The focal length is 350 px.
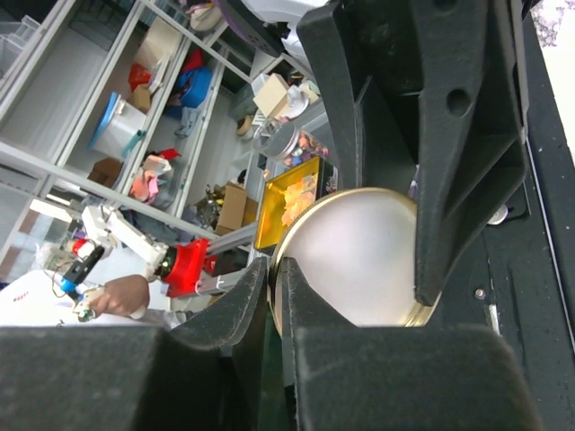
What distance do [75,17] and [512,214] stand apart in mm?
2760

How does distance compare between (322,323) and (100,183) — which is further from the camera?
(100,183)

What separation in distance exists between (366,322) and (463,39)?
0.119 metres

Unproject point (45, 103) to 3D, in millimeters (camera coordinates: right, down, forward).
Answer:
(-1338, -623, 1907)

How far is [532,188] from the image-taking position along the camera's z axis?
41.9cm

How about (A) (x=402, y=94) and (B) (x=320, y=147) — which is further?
(B) (x=320, y=147)

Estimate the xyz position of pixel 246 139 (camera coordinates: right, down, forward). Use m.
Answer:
(-0.366, -0.660, 2.993)

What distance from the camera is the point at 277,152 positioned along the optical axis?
0.728 meters

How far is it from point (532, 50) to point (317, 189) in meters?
0.379

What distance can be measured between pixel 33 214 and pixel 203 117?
46.51 inches

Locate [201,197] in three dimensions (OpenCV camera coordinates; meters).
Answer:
(-0.627, -0.138, 2.513)

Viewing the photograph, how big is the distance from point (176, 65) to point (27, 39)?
817mm

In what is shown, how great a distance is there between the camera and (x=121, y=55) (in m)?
2.266

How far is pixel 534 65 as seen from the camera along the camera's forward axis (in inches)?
18.88

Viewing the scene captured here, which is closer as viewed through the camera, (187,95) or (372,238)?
(372,238)

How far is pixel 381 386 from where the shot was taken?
1.21 inches

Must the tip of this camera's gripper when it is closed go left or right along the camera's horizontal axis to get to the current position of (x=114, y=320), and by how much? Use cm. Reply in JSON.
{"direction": "left", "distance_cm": 40.2}

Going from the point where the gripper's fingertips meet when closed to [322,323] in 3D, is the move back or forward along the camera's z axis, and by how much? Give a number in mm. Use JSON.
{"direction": "back", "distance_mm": 71}

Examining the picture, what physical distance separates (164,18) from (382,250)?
2.655m

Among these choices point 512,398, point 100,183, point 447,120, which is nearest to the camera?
point 512,398

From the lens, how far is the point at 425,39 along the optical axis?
0.115 metres

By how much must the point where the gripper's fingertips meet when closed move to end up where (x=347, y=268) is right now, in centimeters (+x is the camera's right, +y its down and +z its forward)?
(3.2, 0.3, 1.1)

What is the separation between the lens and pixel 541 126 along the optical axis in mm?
440

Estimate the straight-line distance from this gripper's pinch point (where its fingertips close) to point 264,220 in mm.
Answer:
619

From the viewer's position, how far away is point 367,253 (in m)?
0.160

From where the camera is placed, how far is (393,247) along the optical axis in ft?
0.527

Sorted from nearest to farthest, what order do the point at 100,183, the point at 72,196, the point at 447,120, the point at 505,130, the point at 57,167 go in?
the point at 447,120
the point at 505,130
the point at 57,167
the point at 100,183
the point at 72,196
